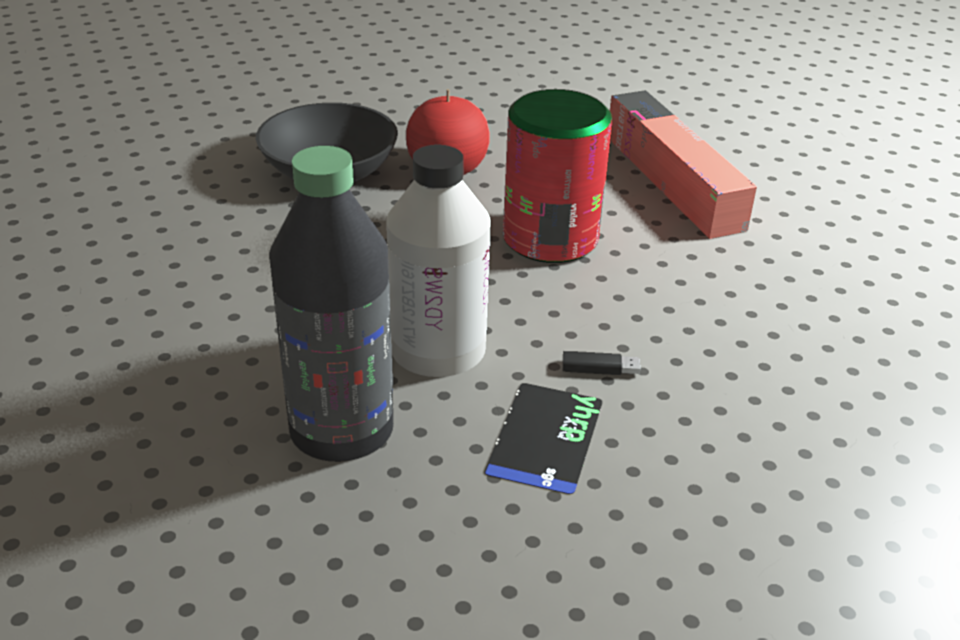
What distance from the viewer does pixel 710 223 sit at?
822mm

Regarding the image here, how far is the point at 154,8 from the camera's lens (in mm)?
1179

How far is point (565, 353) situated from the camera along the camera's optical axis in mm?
697

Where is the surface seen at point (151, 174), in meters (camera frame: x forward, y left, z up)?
(0.888, 0.274, 0.121)

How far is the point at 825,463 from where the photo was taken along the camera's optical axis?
24.97 inches

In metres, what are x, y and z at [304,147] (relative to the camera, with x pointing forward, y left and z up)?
(0.916, 0.151, 0.148)

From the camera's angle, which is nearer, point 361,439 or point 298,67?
point 361,439

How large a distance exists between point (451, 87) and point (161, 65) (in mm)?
292

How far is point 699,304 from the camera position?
760 millimetres

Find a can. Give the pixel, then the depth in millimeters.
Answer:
[555,174], 747 millimeters

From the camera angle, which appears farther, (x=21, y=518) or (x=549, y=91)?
(x=549, y=91)

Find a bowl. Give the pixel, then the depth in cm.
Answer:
(328, 129), 92.6 cm

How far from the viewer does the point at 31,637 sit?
1.719 ft

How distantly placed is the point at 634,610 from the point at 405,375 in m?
0.223

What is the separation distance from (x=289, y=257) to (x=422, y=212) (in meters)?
0.105

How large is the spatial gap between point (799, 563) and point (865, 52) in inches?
28.85

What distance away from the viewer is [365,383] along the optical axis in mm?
597

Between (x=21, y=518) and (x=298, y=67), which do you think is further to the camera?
(x=298, y=67)

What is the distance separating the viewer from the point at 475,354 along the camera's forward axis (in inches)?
27.29
